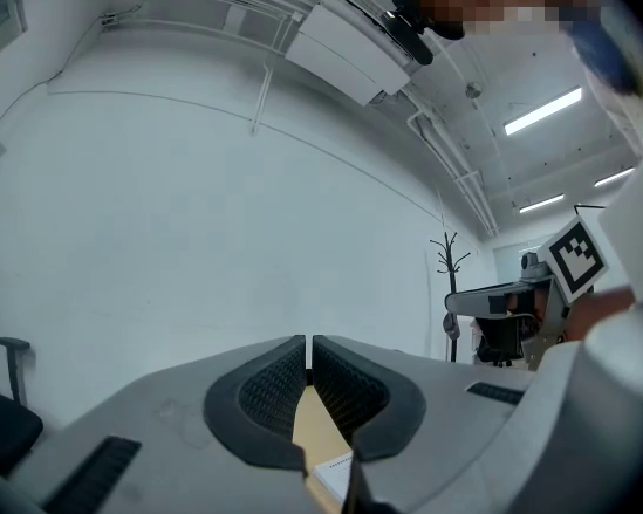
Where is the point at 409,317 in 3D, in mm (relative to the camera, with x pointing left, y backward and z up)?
(-709, -1331, -490)

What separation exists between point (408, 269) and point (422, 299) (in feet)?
1.111

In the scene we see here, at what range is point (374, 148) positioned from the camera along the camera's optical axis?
1.566 meters

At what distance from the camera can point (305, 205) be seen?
95.0 cm

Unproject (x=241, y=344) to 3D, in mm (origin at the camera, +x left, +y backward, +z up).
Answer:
(320, -643, -366)

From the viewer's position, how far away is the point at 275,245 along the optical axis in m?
0.812

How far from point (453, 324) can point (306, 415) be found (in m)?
1.499

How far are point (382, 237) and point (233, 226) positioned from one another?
3.368 ft

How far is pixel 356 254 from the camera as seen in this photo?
110.3 cm

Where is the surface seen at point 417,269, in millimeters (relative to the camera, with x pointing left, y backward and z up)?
(-875, -1528, -121)

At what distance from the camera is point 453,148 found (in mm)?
1606

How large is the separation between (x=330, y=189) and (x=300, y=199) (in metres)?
0.262

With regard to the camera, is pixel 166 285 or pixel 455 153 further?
pixel 455 153

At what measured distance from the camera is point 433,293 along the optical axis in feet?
5.474

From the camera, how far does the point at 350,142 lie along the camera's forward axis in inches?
53.40

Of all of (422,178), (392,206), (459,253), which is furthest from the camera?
(459,253)

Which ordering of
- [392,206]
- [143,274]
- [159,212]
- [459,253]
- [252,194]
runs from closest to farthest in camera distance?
1. [143,274]
2. [159,212]
3. [252,194]
4. [392,206]
5. [459,253]

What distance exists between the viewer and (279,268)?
2.630 feet

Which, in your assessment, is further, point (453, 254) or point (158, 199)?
point (453, 254)

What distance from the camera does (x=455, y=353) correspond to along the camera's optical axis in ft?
4.204

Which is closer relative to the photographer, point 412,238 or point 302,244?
point 302,244

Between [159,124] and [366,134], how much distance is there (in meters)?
1.728

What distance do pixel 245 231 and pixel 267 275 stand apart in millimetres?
224
